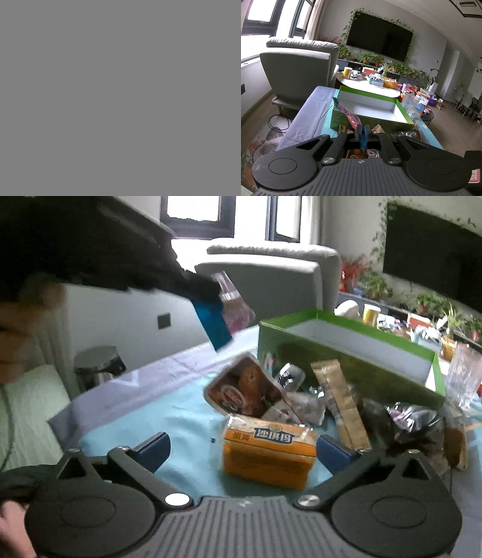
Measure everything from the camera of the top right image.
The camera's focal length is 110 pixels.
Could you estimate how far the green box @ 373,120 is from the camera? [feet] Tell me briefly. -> Seen from the camera, the green box @ 373,120 lies at a depth of 1.1 feet.
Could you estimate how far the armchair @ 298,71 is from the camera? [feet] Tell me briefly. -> Seen from the camera, the armchair @ 298,71 lies at a depth of 2.2 feet.
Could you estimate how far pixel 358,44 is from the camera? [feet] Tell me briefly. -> Seen from the camera, pixel 358,44 lies at a depth of 8.2 feet.
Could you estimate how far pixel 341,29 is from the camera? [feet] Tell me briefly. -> Seen from the camera, pixel 341,29 lies at a depth of 7.5 feet.
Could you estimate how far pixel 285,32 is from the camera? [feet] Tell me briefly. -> Seen from the camera, pixel 285,32 lies at a depth of 4.1 feet.
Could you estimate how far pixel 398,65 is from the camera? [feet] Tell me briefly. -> Seen from the camera, pixel 398,65 lies at a depth of 9.1 feet.
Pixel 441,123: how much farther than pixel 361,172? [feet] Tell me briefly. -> Pixel 441,123 sits deeper in the scene than pixel 361,172, by 6.1 feet.
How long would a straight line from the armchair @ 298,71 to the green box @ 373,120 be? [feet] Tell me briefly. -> The green box @ 373,120 lies at a distance from the armchair @ 298,71 of about 2.1 feet.
